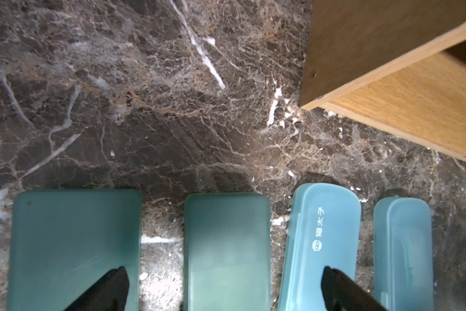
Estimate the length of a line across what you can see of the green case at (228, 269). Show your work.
True span ≈ 6.7 cm
Endpoints: (184, 269), (270, 269)
Apparent span = 270 - 184 = 86 px
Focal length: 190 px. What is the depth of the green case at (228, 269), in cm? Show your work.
Distance = focal length × true span / apparent span = 190 × 6.7 / 86 = 14.8 cm
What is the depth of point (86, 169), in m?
0.15
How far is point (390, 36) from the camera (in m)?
0.12
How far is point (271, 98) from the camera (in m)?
0.20
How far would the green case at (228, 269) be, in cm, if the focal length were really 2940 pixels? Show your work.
Distance = focal length × true span / apparent span = 2940 × 6.7 / 86 = 229.0 cm
